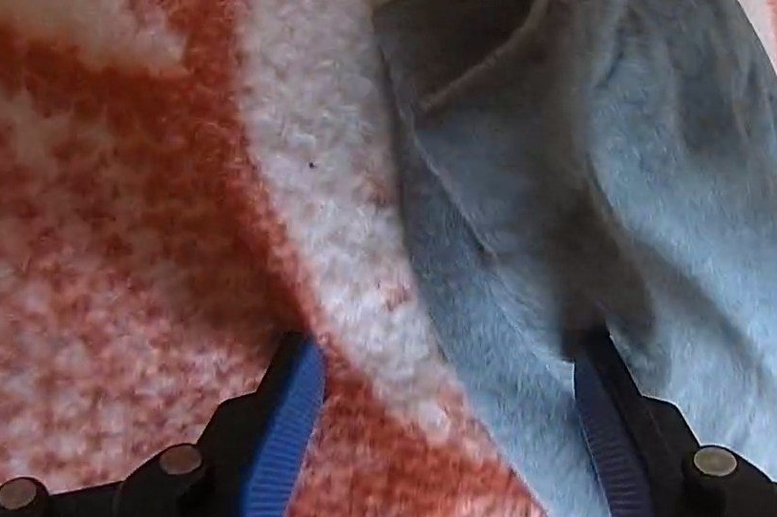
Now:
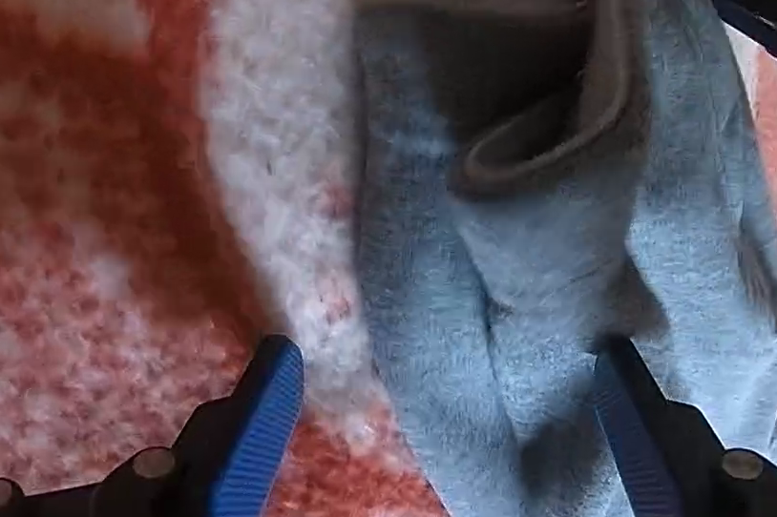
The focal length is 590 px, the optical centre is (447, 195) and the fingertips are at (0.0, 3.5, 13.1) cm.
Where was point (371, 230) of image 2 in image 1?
[415, 211]
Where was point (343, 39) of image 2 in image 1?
[365, 39]
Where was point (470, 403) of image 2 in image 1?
[541, 376]
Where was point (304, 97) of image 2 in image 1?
[336, 95]
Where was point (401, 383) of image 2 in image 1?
[467, 361]
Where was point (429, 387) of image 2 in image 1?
[495, 363]
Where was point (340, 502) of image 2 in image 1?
[423, 494]
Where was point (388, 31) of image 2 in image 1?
[401, 20]
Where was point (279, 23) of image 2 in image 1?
[302, 31]
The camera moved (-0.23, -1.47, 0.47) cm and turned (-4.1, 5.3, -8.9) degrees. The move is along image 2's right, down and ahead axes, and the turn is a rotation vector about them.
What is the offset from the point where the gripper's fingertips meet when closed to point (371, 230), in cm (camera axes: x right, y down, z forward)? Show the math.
In image 1: (415, 211)
Lens distortion: small
Without the rotation = (415, 211) rotated by (4.1, -5.3, 8.9) degrees = (361, 159)
Parallax in y = 159 - 230 = -71 px
Pixels from centre = 159 - 195 = -36 px
Depth = (focal length * move down - pixels from centre * move ahead) / parallax = (590 * (-1.47) - (-36) * 0.47) / (-71) = (-867.3 - (-16.92)) / (-71) = -850.38 / (-71) = 12.0 cm
Right of the camera = (x - centre x) * depth / focal length = (371 - 447) * 12.0 / 590 = -1.5 cm
Down from the camera = (y - centre y) * depth / focal length = (230 - 195) * 12.0 / 590 = 0.7 cm
Offset = (right, down, depth) - fingertips = (-1.5, 0.7, 12.0) - (0.0, 3.5, 13.1) = (-1.5, -2.8, -1.1) cm
Between the fingers? no
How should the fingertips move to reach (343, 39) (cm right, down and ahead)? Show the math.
In image 1: (365, 39)
Lens distortion: small
Without the rotation = (365, 39) rotated by (4.1, -5.3, 8.9) degrees = (336, -26)
Parallax in y = -26 - 39 = -65 px
Pixels from centre = -26 - 195 = -221 px
Depth = (focal length * move down - pixels from centre * move ahead) / parallax = (590 * (-1.47) - (-221) * 0.47) / (-65) = (-867.3 - (-103.87)) / (-65) = -763.43 / (-65) = 11.7 cm
Right of the camera = (x - centre x) * depth / focal length = (343 - 447) * 11.7 / 590 = -2.1 cm
Down from the camera = (y - centre y) * depth / focal length = (39 - 195) * 11.7 / 590 = -3.1 cm
Offset = (right, down, depth) - fingertips = (-2.1, -3.1, 11.7) - (0.0, 3.5, 13.1) = (-2.1, -6.6, -1.4) cm
Between the fingers? no
